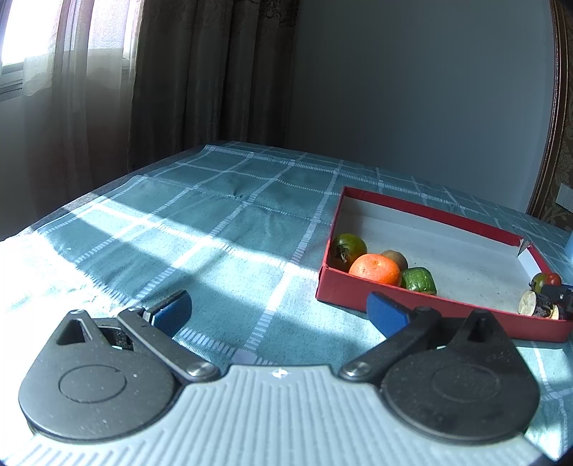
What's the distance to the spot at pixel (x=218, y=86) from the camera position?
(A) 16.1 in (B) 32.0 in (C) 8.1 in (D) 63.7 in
B
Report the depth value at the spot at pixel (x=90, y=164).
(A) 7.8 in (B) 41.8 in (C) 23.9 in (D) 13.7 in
C
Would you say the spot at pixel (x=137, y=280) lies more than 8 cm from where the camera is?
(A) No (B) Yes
B
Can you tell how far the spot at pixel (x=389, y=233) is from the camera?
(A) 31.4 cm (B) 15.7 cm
A
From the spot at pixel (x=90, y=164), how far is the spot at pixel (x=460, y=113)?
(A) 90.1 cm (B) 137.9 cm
B
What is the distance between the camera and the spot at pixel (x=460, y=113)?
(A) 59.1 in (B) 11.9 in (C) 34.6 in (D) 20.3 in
C
